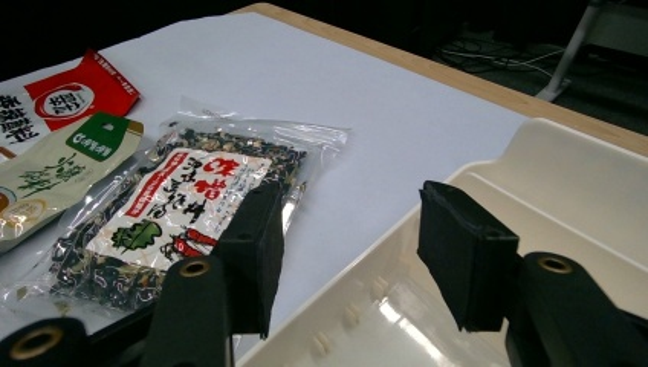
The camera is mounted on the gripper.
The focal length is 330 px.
The spot at pixel x=161, y=167 has a depth from the camera of 29.5 centimeters.
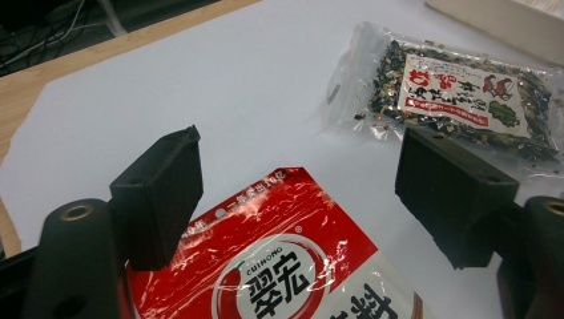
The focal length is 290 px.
The spot at pixel x=277, y=302 has a depth from the camera of 19.0 centimeters.
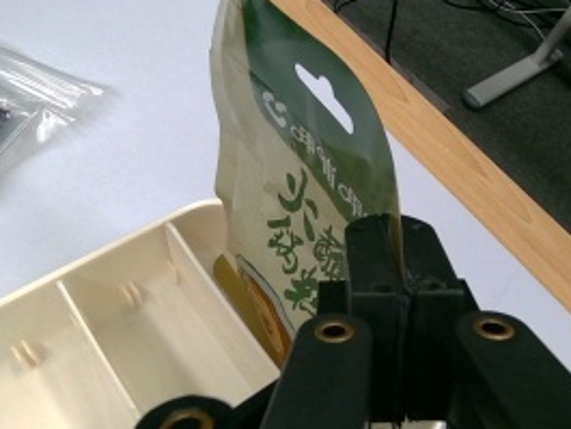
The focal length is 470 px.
The spot at pixel x=460, y=322 has a depth from the camera of 6.9 centimeters.
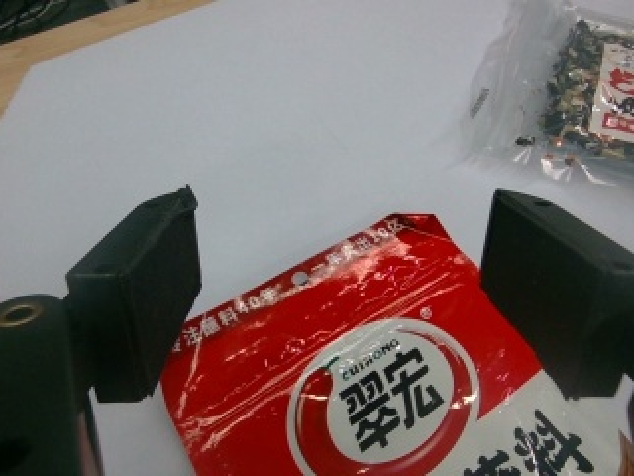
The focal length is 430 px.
The spot at pixel x=60, y=177 has a depth from the camera of 25.5 centimeters.
